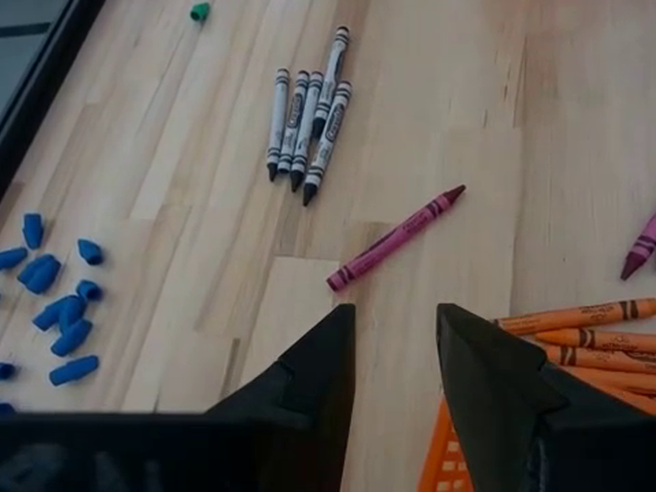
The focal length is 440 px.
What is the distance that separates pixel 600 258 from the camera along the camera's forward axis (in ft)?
0.671

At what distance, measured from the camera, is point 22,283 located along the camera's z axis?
1.057ft

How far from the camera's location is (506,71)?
10.40 inches

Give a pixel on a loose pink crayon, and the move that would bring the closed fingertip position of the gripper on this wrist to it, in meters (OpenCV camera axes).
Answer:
(394, 238), offset (0.017, -0.024, 0.131)

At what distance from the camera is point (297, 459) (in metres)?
0.048

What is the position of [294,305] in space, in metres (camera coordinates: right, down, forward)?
(-0.018, 0.033, 0.249)

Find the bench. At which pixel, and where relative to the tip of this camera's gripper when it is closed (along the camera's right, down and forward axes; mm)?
[498,111], offset (82, -100, 147)

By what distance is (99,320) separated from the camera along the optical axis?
28.9 cm

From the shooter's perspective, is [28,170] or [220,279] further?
[28,170]

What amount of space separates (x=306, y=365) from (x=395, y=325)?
16.0cm

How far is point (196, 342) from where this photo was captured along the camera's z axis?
0.853ft

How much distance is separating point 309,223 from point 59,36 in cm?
31.2

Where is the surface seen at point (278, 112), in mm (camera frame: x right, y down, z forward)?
(-33, -89, 300)

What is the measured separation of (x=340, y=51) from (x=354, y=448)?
0.823 ft

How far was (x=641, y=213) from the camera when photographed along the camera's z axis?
0.206 meters

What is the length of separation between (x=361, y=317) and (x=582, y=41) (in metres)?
0.212

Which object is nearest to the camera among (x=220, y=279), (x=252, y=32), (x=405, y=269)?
(x=405, y=269)

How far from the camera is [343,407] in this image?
80 mm

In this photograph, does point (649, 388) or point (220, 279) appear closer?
point (649, 388)
